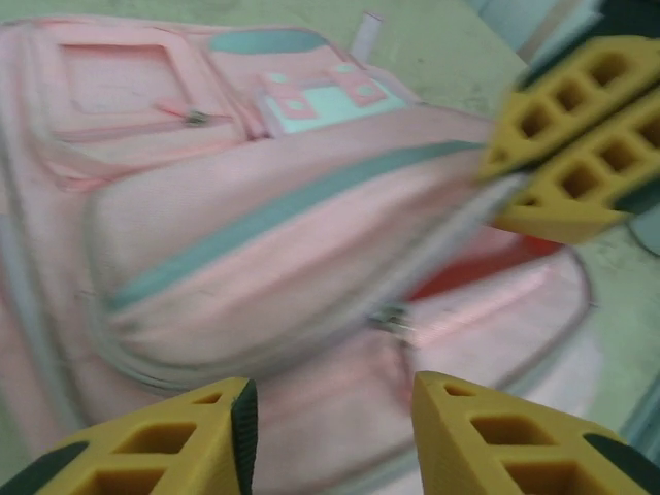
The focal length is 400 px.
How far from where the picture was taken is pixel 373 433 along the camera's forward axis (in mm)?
145

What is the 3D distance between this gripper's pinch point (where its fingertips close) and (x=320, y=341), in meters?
0.029

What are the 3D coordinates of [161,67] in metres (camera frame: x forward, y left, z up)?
(0.284, 0.117, 0.126)

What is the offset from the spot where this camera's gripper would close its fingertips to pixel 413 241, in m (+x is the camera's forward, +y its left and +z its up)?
(0.037, -0.027, 0.035)

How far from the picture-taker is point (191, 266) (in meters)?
0.147

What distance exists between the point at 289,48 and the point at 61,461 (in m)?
0.340

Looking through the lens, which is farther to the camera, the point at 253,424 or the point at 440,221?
the point at 440,221

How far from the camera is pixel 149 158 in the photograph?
0.233m

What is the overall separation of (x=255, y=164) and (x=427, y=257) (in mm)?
122

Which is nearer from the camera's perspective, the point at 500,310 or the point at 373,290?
the point at 373,290

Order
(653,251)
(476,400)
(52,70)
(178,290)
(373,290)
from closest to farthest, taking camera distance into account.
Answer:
(476,400)
(373,290)
(178,290)
(52,70)
(653,251)

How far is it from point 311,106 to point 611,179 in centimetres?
21.4

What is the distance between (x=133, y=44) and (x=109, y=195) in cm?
14.9

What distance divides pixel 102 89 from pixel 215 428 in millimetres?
261

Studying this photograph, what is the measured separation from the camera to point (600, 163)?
122 millimetres

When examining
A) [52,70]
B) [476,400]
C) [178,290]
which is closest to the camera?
[476,400]

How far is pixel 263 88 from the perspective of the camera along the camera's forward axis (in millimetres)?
300

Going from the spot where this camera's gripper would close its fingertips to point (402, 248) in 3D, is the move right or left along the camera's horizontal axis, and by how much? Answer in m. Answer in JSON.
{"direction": "right", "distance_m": 0.024}

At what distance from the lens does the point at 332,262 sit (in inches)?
5.45

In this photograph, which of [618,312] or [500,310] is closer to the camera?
[500,310]

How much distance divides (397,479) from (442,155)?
0.122 m

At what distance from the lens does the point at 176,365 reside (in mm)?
135

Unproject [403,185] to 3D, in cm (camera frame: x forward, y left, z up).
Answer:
(14.9, -2.9, 2.2)

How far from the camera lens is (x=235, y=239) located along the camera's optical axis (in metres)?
0.149

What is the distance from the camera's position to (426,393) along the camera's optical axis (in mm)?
80

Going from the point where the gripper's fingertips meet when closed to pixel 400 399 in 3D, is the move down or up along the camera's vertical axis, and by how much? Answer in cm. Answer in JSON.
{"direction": "down", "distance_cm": 2.4}

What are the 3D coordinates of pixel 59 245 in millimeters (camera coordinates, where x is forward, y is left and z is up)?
(188, 126, 0)
